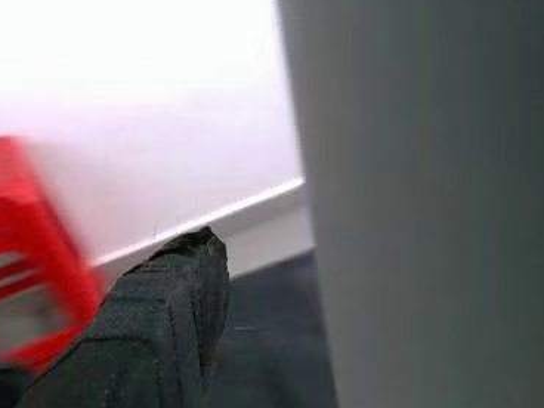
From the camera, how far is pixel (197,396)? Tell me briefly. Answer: It's roughly 8.3 cm from the lens.
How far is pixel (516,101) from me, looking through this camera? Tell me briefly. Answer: It's about 3.3 cm away.
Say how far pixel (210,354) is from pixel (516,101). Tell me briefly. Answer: I get 6.7 cm.
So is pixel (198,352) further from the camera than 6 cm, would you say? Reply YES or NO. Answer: YES.
